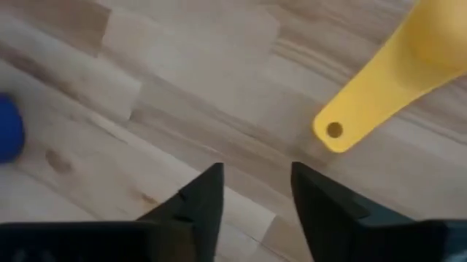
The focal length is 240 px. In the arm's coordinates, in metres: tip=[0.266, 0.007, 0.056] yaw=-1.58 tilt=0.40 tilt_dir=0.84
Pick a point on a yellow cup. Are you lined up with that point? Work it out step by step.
Yellow cup: pixel (408, 65)
Where the gripper would land: (280, 148)
Offset right in the picture ≈ 0.079 m
Offset up in the picture ≈ 0.056 m
Picture right, in the arm's axes = (cos(yaw), sin(yaw)) = (cos(-1.58), sin(-1.58)) = (-0.009, -1.000)
Picture up, in the arm's axes = (-sin(yaw), cos(yaw)) = (1.000, -0.009)
Move = offset right × picture right + offset up × picture up = 0.079 × (-0.009, -1.000) + 0.056 × (1.000, -0.009) = (0.055, -0.080) m
Goal = tip + move = (0.266, 0.007) + (0.055, -0.080) = (0.321, -0.073) m
Length of the move = √(0.055² + (-0.080)²) = 0.097 m
Lined up (within 0.02 m)? 0.097 ≥ 0.02, so no
